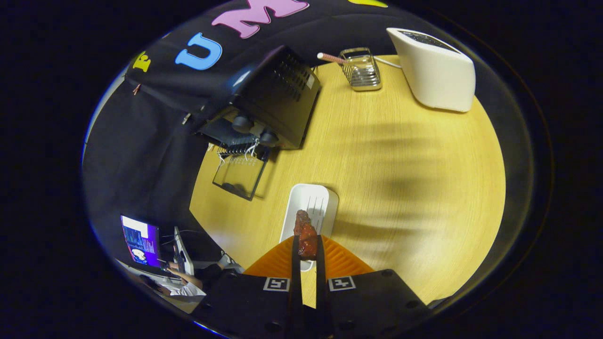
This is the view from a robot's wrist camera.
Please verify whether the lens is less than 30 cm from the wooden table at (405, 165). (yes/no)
yes
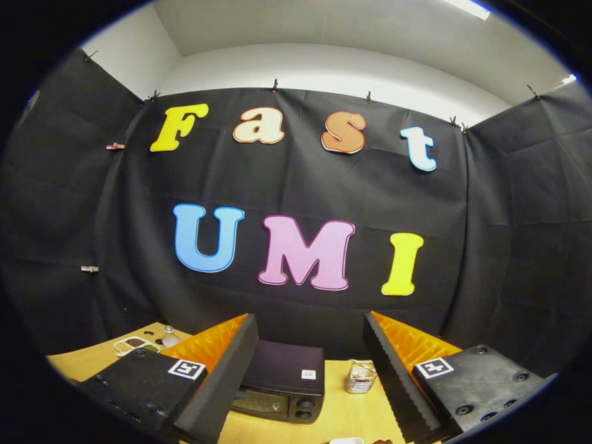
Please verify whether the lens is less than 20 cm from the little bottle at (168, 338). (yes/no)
no
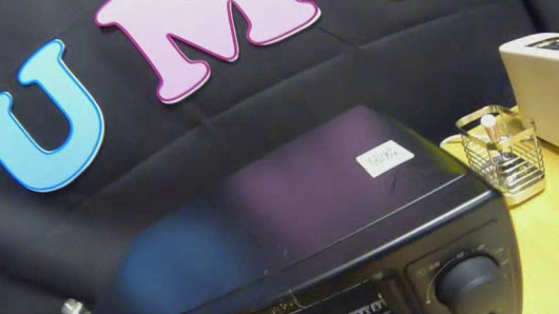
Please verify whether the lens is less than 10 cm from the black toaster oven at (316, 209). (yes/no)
no
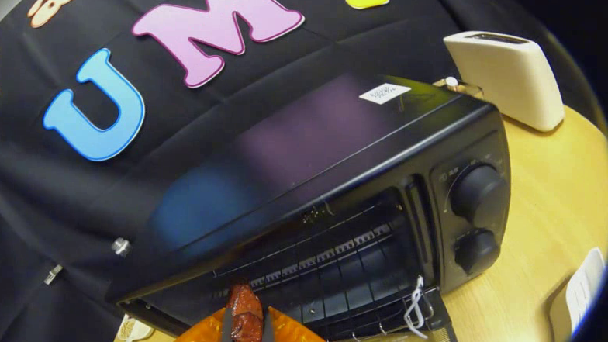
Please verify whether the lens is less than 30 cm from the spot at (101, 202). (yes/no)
no
